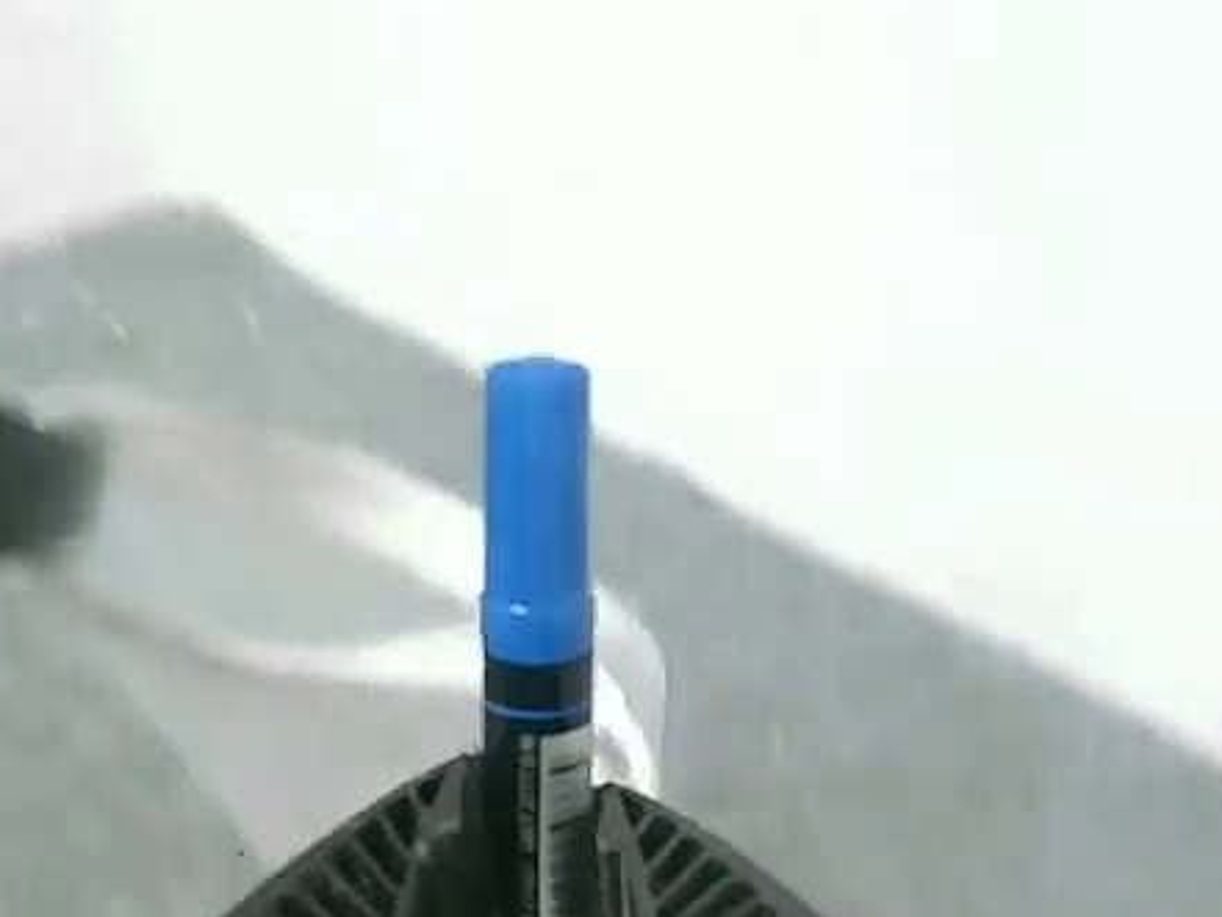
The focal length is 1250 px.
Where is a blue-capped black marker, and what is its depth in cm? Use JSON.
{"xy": [538, 400], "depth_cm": 11.2}
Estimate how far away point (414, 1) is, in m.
0.562
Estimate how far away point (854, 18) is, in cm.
45.0
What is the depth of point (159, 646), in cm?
48.7
